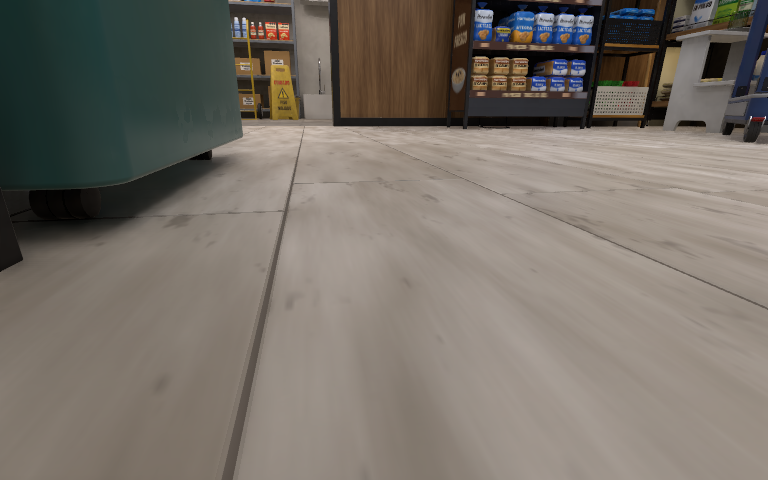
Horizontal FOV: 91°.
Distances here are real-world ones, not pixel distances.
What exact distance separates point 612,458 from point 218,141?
0.630 metres

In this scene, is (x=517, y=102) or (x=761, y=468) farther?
(x=517, y=102)

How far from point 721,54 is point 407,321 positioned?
3.786m

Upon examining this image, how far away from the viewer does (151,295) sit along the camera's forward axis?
206 mm

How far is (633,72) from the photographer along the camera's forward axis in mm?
2774

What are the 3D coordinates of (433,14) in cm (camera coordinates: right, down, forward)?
(32.6, -148.5, 251.0)

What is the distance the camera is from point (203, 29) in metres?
0.549

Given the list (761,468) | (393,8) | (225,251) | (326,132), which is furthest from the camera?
(393,8)

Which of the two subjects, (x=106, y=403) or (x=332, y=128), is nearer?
(x=106, y=403)

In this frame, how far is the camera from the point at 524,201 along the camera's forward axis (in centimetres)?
42.8

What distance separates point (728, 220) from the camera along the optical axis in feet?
1.166

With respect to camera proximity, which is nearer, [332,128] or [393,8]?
[332,128]

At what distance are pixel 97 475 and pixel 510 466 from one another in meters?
0.114

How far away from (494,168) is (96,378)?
644mm

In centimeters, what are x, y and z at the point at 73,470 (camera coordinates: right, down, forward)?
(-8.6, 6.4, 10.5)

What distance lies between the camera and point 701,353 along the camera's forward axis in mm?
158

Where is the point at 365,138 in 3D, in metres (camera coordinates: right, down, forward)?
(-0.070, -0.384, 1.441)

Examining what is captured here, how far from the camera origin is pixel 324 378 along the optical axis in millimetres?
142

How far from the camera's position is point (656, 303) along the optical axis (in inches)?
7.85

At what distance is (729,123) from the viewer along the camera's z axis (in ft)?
5.662

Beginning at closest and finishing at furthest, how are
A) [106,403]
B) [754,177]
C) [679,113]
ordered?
[106,403], [754,177], [679,113]

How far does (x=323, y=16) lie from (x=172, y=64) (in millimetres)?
5789

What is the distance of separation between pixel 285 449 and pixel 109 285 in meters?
0.169
